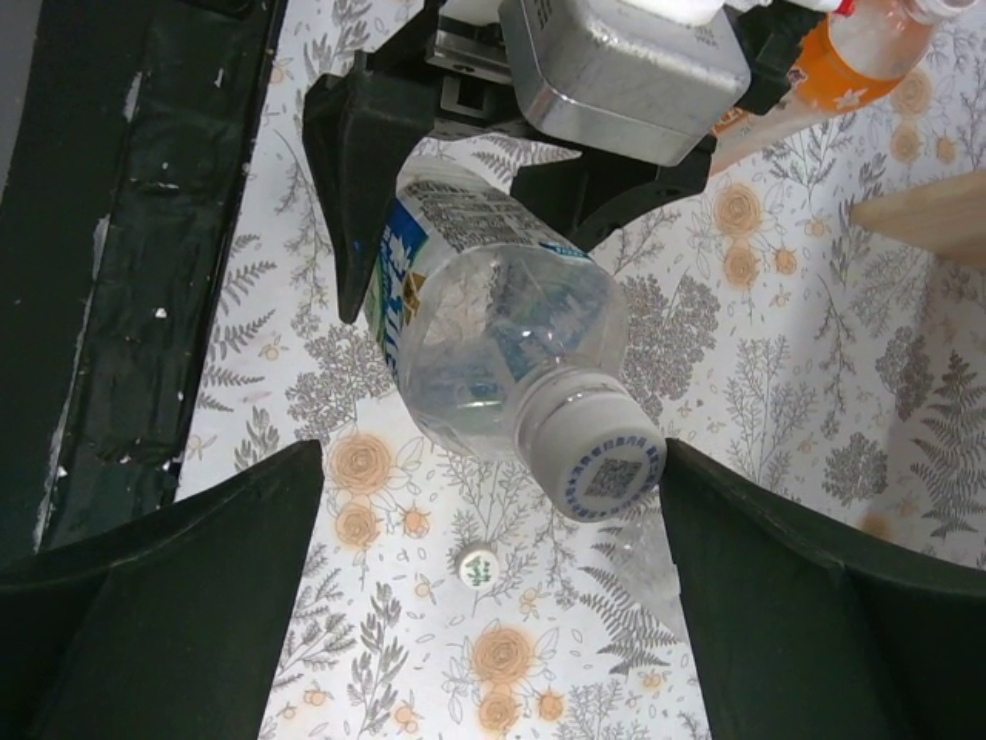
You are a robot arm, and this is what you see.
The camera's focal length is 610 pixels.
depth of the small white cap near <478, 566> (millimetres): 410
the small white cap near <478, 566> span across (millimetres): 29
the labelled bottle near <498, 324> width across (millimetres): 71
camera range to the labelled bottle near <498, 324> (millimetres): 162
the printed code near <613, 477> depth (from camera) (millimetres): 135
